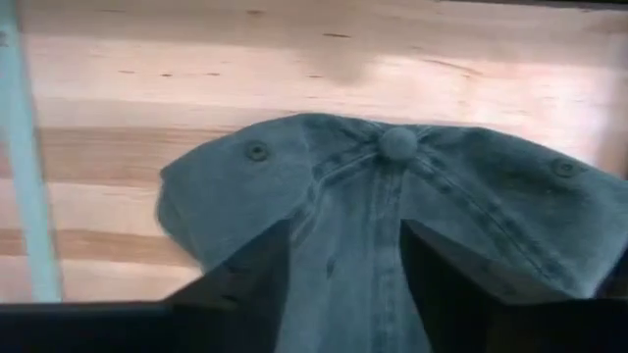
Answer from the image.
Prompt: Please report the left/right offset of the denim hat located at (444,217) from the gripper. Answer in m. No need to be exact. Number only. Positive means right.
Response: 0.04

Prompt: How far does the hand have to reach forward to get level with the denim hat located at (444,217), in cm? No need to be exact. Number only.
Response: 3

